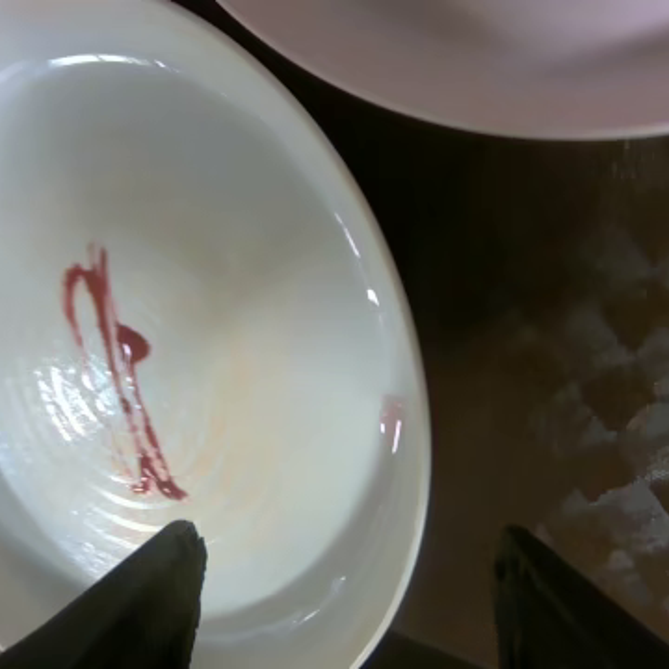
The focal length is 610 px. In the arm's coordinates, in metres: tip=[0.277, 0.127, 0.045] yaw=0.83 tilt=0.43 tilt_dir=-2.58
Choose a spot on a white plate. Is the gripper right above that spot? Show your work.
White plate: pixel (75, 132)
Where the gripper would land: (409, 458)
Gap right in the image ≈ -0.092 m
Gap up in the image ≈ 0.064 m
Image right, in the arm's axes = (cos(yaw), sin(yaw)) = (cos(0.83), sin(0.83)) = (0.675, 0.738)
Image up, in the arm's axes = (-sin(yaw), cos(yaw)) = (-0.738, 0.675)
Move = gap right · image right + gap up · image up = -0.092 · (0.675, 0.738) + 0.064 · (-0.738, 0.675) = (-0.109, -0.025) m
Target = tip + move = (0.277, 0.127) + (-0.109, -0.025) = (0.168, 0.102) m
Length of the move = √((-0.109)² + (-0.025)²) = 0.112 m
Lined up (within 0.02 m)? 0.112 ≥ 0.02, so no
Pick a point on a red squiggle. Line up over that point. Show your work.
Red squiggle: pixel (129, 350)
Where the gripper would land: (409, 458)
Gap right in the image ≈ -0.081 m
Gap up in the image ≈ 0.009 m
Image right, in the arm's axes = (cos(yaw), sin(yaw)) = (cos(0.83), sin(0.83)) = (0.675, 0.738)
Image up, in the arm's axes = (-sin(yaw), cos(yaw)) = (-0.738, 0.675)
Move = gap right · image right + gap up · image up = -0.081 · (0.675, 0.738) + 0.009 · (-0.738, 0.675) = (-0.061, -0.054) m
Target = tip + move = (0.277, 0.127) + (-0.061, -0.054) = (0.216, 0.073) m
Length of the move = √((-0.061)² + (-0.054)²) = 0.081 m
Lined up before moving (within 0.02 m)? 0.081 ≥ 0.02, so no
